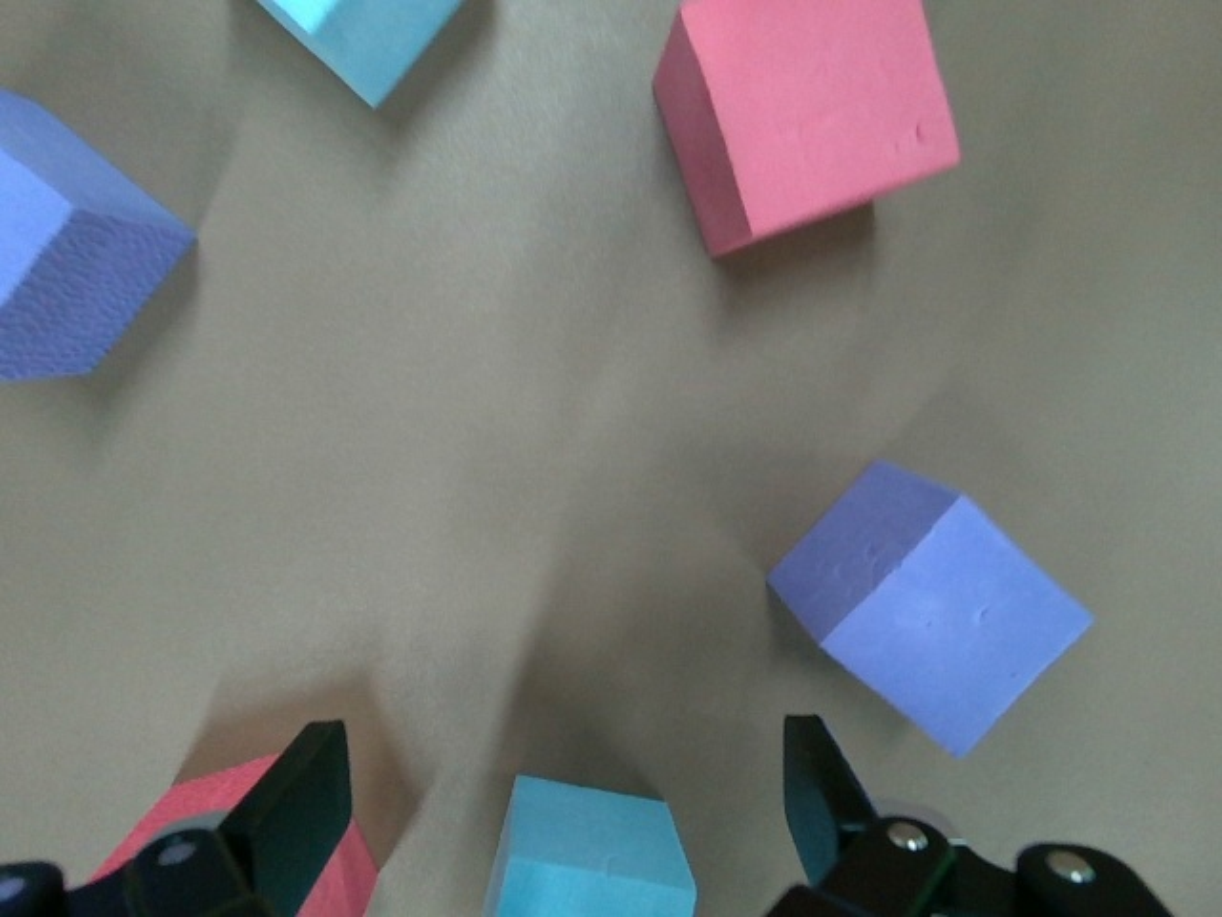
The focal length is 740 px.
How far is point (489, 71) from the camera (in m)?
0.24
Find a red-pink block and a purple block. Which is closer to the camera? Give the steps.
Red-pink block: pixel (804, 106), depth ≈ 18.7 cm
Purple block: pixel (905, 581), depth ≈ 21.3 cm
Comparison: 18.7 < 21.3
Closer to the camera: red-pink block
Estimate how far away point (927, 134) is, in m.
0.19
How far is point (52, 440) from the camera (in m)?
0.25
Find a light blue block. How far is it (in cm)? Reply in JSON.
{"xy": [583, 851], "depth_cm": 24.0}
